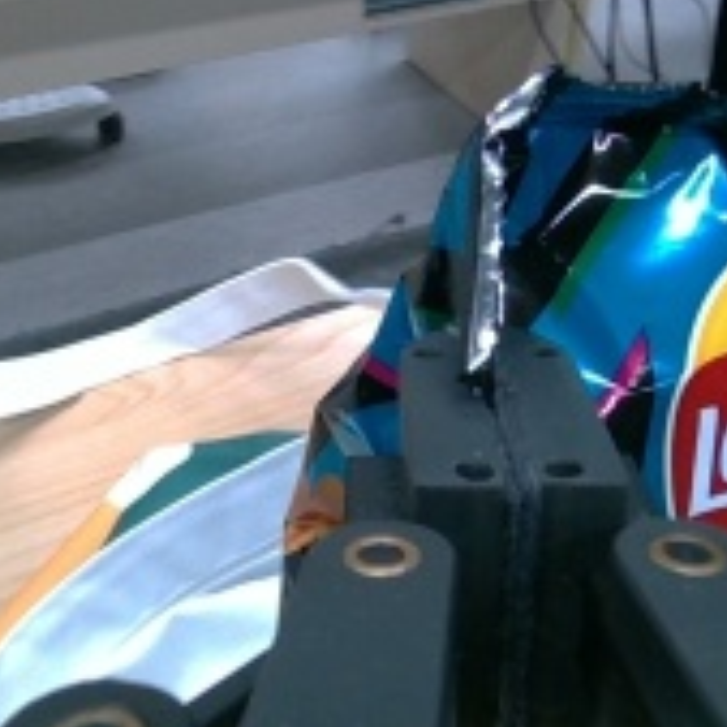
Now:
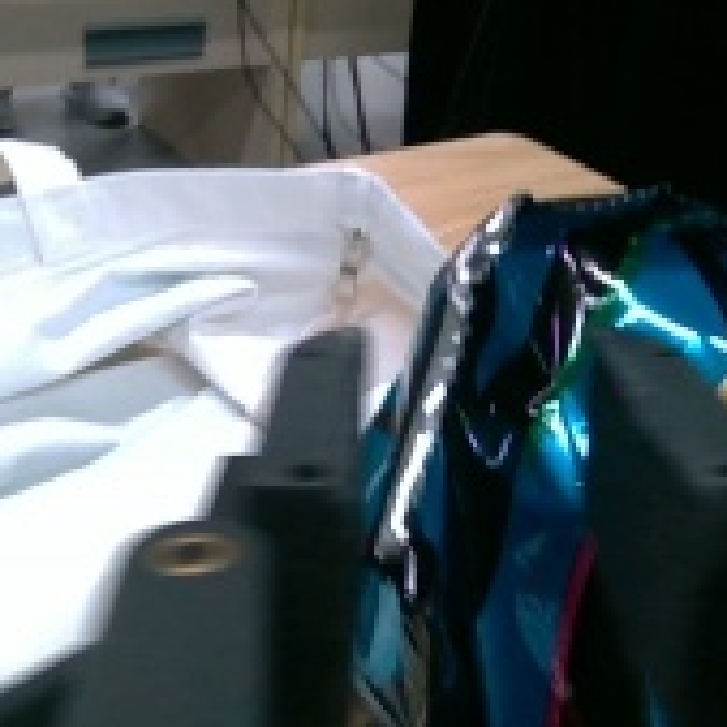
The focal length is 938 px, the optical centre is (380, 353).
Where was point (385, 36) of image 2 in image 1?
out of view
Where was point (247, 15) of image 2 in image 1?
out of view
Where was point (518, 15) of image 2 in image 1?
out of view
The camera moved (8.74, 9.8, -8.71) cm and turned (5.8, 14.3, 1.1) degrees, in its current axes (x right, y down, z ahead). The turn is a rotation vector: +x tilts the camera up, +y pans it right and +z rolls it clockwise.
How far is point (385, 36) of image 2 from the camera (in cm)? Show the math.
Same point in image 1: out of view, so can't triangulate
Depth ≈ 184.0 cm
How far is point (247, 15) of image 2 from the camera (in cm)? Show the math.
Same point in image 1: out of view, so can't triangulate
Depth ≈ 162.7 cm
